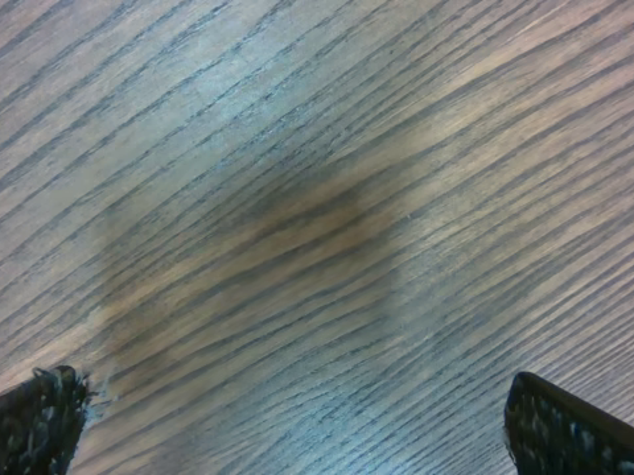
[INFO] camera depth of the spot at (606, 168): 15 cm
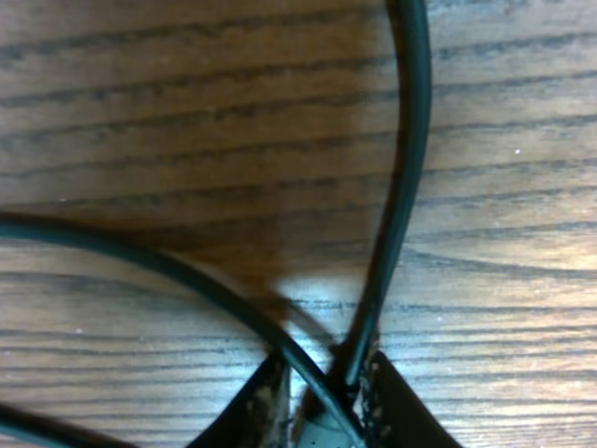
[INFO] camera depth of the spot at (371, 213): 8 cm
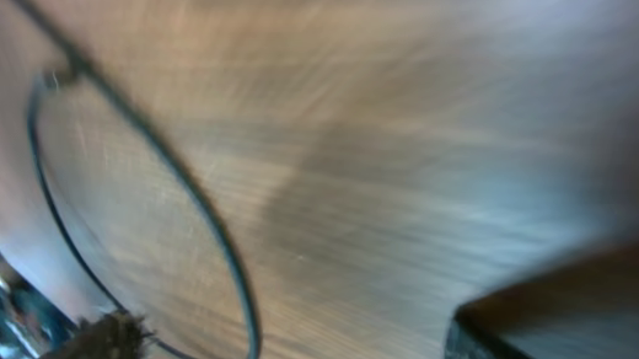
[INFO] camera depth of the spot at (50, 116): 20 cm
